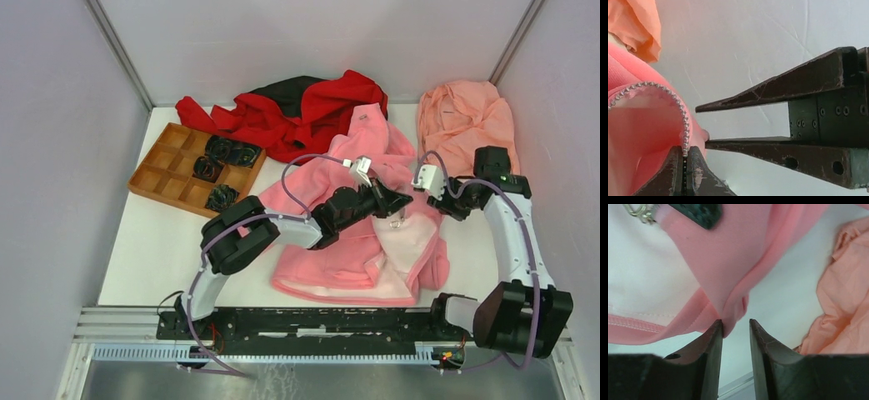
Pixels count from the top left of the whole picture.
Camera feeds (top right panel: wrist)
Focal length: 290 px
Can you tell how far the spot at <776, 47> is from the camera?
Maybe 496 millimeters.
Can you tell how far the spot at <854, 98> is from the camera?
Maybe 167 millimeters.
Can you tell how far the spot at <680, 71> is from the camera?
Maybe 520 millimeters.
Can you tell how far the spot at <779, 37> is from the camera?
Maybe 491 millimeters.
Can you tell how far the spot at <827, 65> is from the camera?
Maybe 167 millimeters.
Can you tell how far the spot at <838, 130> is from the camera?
Maybe 177 millimeters.
